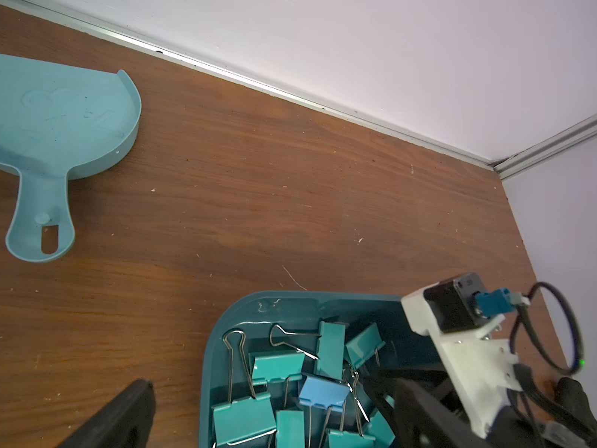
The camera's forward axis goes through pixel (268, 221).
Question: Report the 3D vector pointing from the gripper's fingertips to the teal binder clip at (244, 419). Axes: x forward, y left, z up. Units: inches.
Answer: [4.6, 0.9, -3.6]

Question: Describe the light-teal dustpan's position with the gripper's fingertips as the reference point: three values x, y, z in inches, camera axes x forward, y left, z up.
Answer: [5.4, 8.1, 6.1]

